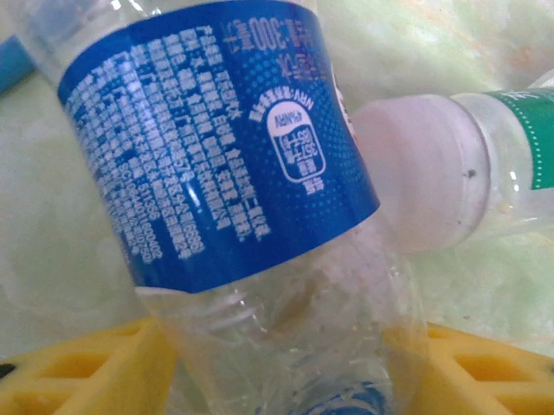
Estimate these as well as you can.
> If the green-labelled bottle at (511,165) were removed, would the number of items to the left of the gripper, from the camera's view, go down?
no
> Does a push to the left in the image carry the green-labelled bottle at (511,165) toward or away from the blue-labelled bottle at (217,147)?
toward
